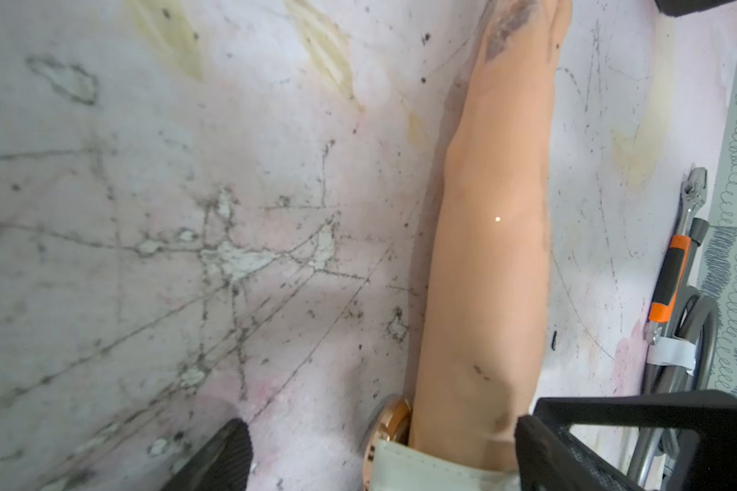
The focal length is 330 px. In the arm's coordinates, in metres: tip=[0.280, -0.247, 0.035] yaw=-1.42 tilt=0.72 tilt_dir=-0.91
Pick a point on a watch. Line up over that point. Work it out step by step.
Watch: at (389, 452)
Going straight down, the gripper lands at: (337, 397)
Error right in the picture ≈ 0.012 m
Error up in the picture ≈ -0.017 m
Picture right, in the arm's axes = (cos(yaw), sin(yaw)) = (cos(-1.42), sin(-1.42)) = (0.150, -0.989)
Picture up, in the arm's axes = (-sin(yaw), cos(yaw)) = (0.989, 0.150)
Move = error right * picture right + error up * picture up = 0.012 * (0.150, -0.989) + (-0.017) * (0.989, 0.150) = (-0.015, -0.014) m
New position = tip + move = (0.280, -0.247) + (-0.015, -0.014) = (0.265, -0.261) m
Length of the move = sqrt((-0.015)^2 + (-0.014)^2) = 0.021 m
Lined up already (within 0.02 m)? 0.021 >= 0.02, so no
